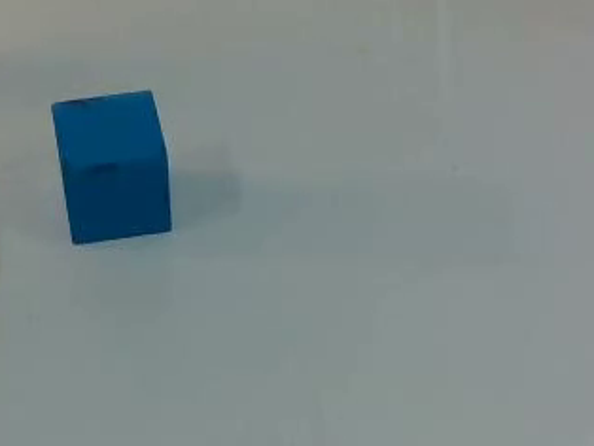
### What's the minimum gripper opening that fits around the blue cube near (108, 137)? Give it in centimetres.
4.8cm.

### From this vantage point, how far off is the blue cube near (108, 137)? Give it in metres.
0.532m.

